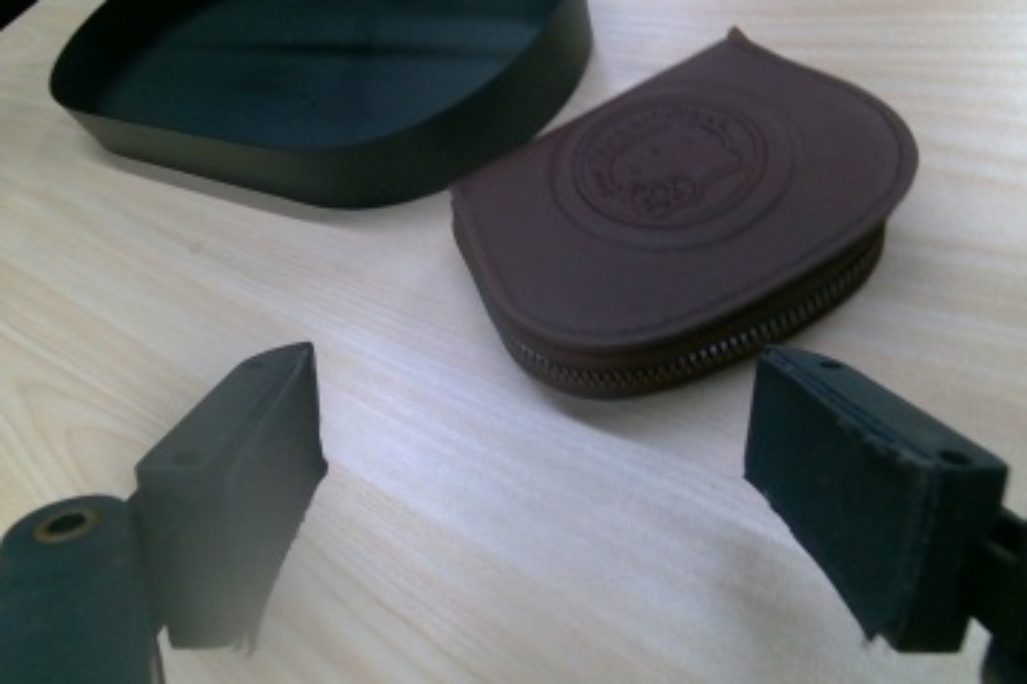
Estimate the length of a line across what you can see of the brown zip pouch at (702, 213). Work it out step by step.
Actual span ≈ 10.6 cm
Endpoints: (498, 326), (888, 112)
Span in pixels = √((888 - 498)² + (326 - 112)²) = 445 px
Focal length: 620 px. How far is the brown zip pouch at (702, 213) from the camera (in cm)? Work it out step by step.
Distance from the camera = focal length × actual span / span in pixels = 620 × 10.6 / 445 = 14.8 cm
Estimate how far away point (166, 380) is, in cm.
21.0
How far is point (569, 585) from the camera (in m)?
0.138
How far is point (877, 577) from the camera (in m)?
0.071
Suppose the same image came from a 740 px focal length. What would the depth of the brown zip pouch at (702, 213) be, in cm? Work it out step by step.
Distance from the camera = focal length × actual span / span in pixels = 740 × 10.6 / 445 = 17.6 cm
